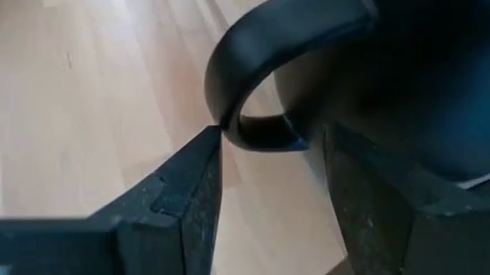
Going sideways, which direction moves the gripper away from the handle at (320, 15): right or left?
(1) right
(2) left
2
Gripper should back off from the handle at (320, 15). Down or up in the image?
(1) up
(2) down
2
